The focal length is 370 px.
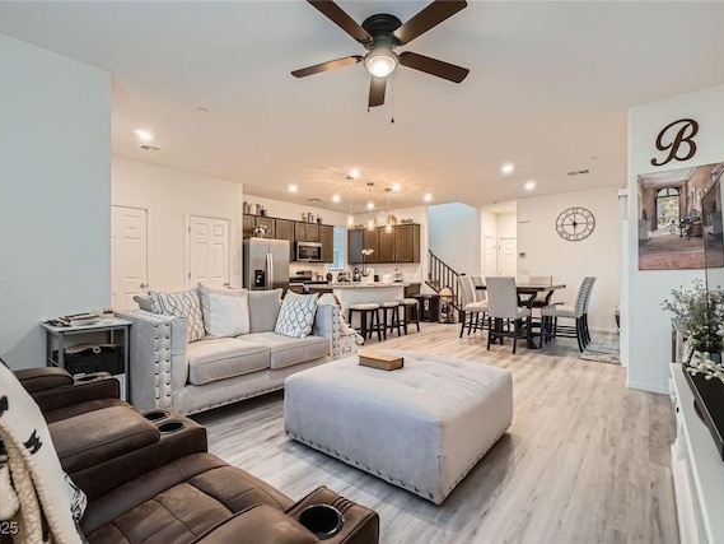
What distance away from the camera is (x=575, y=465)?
219 centimetres

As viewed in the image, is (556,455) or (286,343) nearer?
(556,455)

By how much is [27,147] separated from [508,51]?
344 cm

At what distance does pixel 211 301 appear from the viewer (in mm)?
3441

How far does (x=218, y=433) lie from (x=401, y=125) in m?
3.32

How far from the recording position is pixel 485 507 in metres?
1.80

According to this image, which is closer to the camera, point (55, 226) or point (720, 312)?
point (720, 312)

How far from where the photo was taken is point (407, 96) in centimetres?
325

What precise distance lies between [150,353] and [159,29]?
2143mm

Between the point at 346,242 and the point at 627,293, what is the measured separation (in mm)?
6598

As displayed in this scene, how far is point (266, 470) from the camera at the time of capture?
209 cm

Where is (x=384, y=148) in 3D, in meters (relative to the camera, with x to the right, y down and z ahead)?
(0.28, -1.54, 4.59)

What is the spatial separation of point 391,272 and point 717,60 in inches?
267

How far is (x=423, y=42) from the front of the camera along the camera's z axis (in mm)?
2518

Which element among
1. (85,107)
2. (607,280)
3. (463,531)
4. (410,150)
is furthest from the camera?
(607,280)

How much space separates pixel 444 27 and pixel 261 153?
304cm

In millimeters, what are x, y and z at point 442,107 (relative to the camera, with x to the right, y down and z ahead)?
(748, -1541, 3454)

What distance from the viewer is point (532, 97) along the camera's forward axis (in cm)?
327

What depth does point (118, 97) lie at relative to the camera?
326 centimetres

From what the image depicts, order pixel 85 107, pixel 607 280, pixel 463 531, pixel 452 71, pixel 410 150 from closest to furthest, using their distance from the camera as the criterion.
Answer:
pixel 463 531 → pixel 452 71 → pixel 85 107 → pixel 410 150 → pixel 607 280

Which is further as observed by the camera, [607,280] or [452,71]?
[607,280]

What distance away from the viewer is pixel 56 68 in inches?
104

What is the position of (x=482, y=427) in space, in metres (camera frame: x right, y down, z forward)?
(0.69, 0.89, 2.12)
